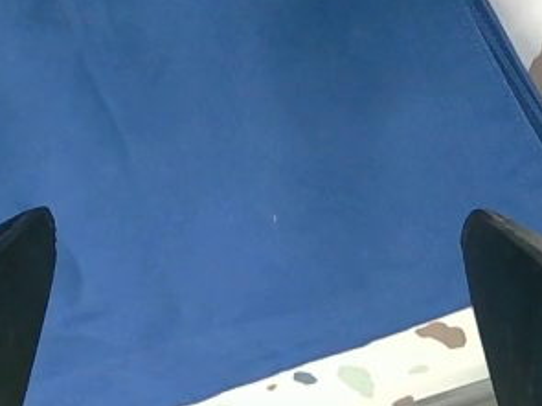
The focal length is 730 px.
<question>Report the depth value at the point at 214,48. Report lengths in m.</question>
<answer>0.220</answer>
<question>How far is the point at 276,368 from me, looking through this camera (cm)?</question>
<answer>29.9</answer>
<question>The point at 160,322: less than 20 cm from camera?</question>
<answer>No.</answer>
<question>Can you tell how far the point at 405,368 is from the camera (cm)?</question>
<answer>29.6</answer>
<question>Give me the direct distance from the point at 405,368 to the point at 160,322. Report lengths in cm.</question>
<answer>10.0</answer>
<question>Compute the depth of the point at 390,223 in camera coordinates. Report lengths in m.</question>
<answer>0.248</answer>
